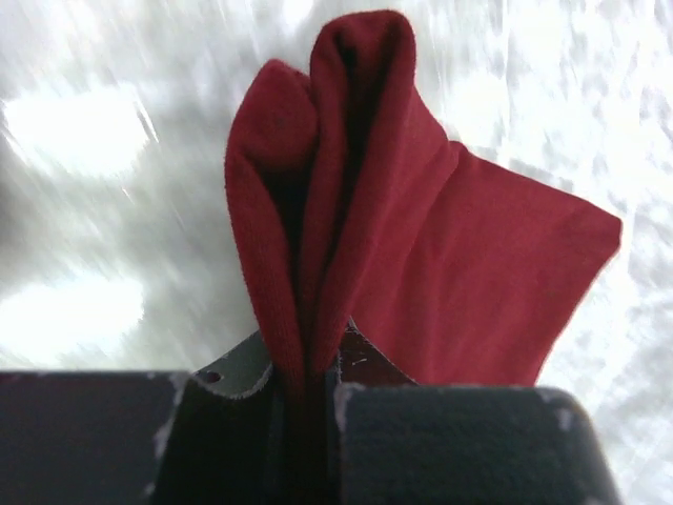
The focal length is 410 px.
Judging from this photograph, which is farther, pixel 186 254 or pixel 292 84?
pixel 186 254

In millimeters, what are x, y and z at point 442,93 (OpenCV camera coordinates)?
(52, -78, 198)

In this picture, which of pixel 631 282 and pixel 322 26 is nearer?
pixel 322 26

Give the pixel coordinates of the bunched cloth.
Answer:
(346,210)

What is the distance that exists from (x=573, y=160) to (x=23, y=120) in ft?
0.879

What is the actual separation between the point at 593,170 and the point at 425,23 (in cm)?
14.2

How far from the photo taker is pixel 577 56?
0.219 m

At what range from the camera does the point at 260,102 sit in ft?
0.483

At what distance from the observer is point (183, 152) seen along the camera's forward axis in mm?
166

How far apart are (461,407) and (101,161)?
0.167m

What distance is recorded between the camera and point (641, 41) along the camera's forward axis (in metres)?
0.231

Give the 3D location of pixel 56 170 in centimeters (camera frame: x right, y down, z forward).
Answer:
(-10.4, -3.2, 15.2)

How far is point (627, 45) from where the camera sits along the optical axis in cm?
22.9

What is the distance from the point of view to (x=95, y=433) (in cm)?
3.1

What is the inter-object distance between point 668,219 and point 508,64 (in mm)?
180

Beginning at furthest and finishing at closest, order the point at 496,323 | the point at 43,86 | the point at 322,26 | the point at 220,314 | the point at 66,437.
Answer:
1. the point at 496,323
2. the point at 220,314
3. the point at 322,26
4. the point at 43,86
5. the point at 66,437

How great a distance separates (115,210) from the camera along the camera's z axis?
6.43 inches

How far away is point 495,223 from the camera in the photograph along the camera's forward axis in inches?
9.02
